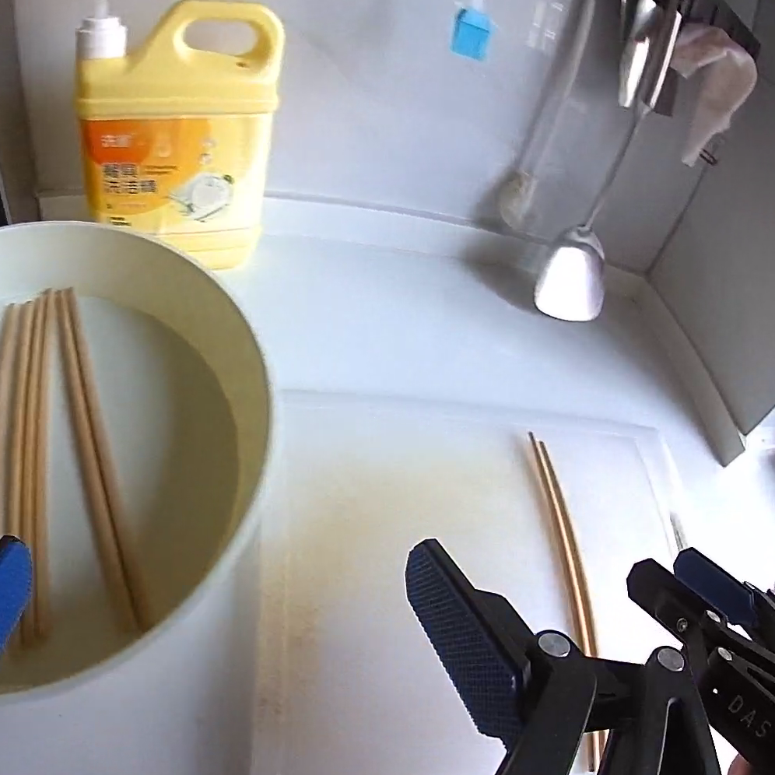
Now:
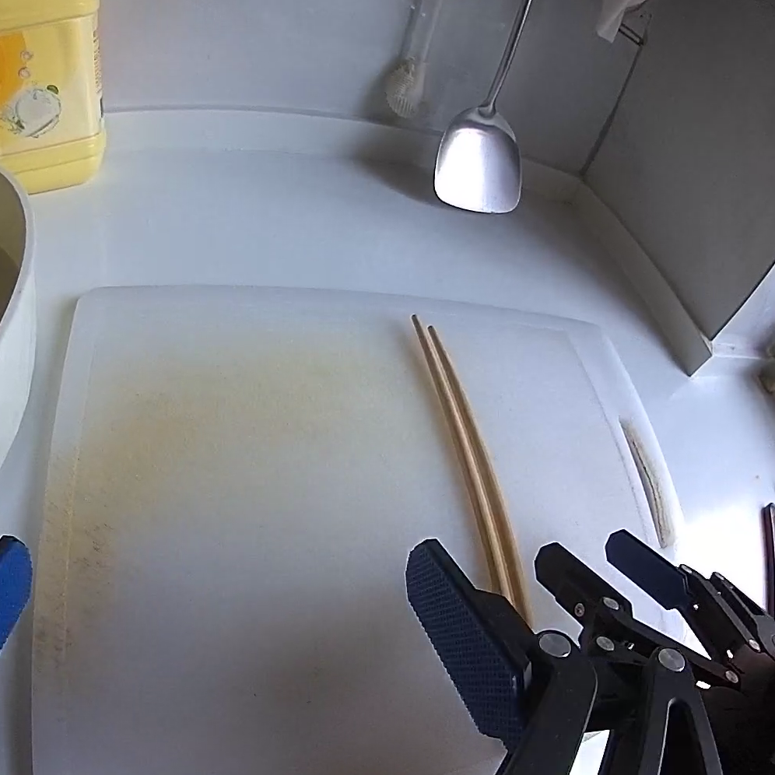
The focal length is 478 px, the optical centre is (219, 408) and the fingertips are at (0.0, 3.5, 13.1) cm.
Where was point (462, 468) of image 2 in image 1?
[561, 555]
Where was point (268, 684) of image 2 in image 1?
[429, 729]
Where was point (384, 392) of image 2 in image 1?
[509, 496]
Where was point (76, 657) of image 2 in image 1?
[292, 720]
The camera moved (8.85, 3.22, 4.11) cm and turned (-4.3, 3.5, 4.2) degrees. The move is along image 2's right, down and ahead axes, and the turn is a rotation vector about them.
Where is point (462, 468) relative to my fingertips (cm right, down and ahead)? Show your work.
Same point in image 1: (561, 555)
Lens distortion: too large to triangulate
Depth by eye ≈ 21.5 cm
Right of the camera ≈ 12.1 cm
Down from the camera ≈ 3.0 cm
Offset = (right, down, depth) - fingertips = (12.1, 3.0, 21.5) - (0.0, 3.5, 13.1) = (12.1, -0.5, 8.4) cm
If I closed now, would that point be between the fingertips? no
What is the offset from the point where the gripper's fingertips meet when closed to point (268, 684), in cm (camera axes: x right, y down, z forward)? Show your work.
Same point in image 1: (429, 729)
Lens distortion: too large to triangulate
Depth by eye ≈ 16.1 cm
Right of the camera ≈ 1.9 cm
Down from the camera ≈ 10.6 cm
Offset = (right, down, depth) - fingertips = (1.9, 10.6, 16.1) - (0.0, 3.5, 13.1) = (1.9, 7.1, 3.0) cm
If I closed now, would that point be between the fingertips? no
